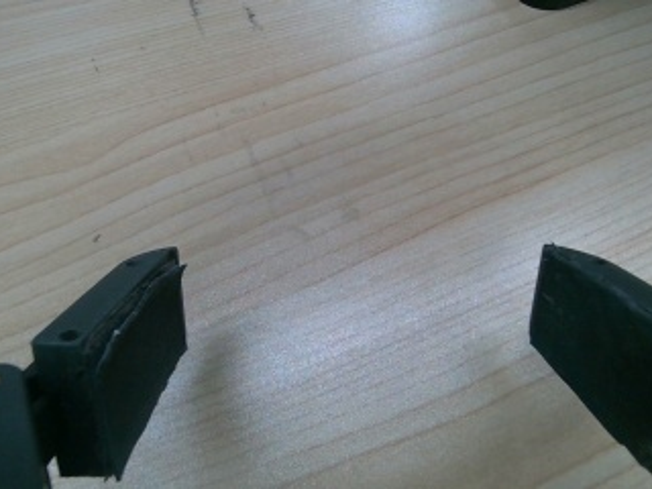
the spot at pixel (388, 216) or the spot at pixel (223, 451) in front = spot at pixel (223, 451)
depth at the spot at pixel (640, 174) (inches) = 5.6
depth at the spot at pixel (516, 445) (inches) = 4.2
the spot at pixel (229, 133) distance to camera (inches) = 5.9
Euclidean distance the spot at pixel (640, 174) to the spot at pixel (223, 451) (inches) = 5.9
lens-to-spot at pixel (41, 382) distance (inches) = 2.5
the spot at pixel (382, 263) depth estimate (inches) = 5.1
spatial distance the spot at pixel (388, 216) to the spot at pixel (516, 445) (inches) = 2.7
